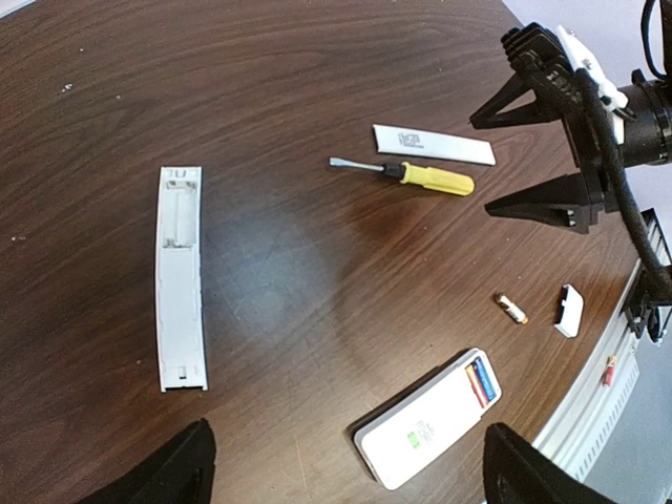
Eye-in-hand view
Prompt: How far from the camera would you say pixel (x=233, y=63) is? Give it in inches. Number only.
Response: 11.1

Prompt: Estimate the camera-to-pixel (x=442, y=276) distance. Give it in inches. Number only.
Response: 12.0

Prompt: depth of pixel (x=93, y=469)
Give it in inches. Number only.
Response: 6.8

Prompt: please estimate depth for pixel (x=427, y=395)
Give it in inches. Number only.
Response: 10.1

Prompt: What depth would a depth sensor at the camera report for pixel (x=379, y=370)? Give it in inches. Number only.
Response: 10.4

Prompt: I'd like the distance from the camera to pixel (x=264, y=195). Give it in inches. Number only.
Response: 10.4

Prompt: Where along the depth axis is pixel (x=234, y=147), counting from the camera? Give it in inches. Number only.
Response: 10.4

